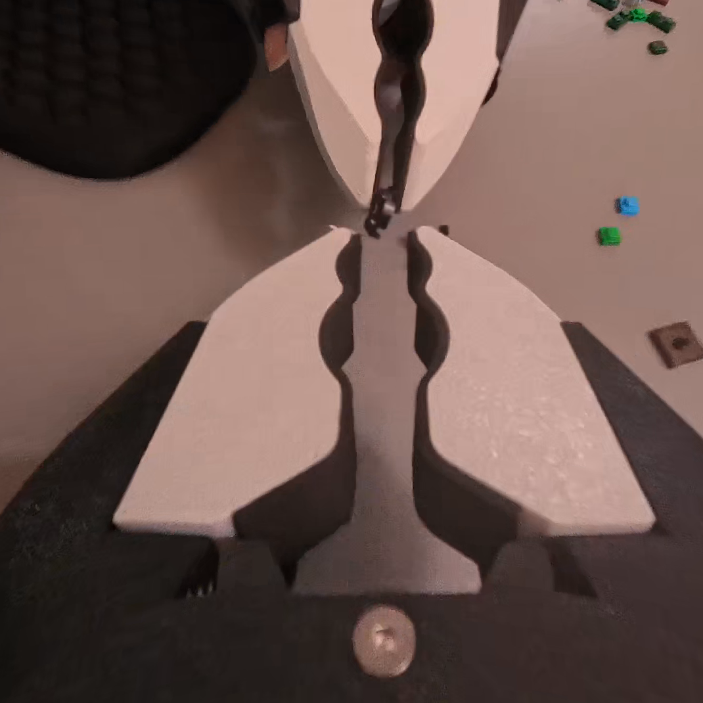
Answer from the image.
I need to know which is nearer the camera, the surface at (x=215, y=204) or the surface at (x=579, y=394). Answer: the surface at (x=579, y=394)
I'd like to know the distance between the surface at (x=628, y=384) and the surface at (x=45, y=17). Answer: 12 inches
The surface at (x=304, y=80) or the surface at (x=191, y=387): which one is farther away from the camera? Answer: the surface at (x=304, y=80)
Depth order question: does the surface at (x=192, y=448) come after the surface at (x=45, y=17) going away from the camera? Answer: no
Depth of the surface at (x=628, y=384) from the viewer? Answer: 3 inches
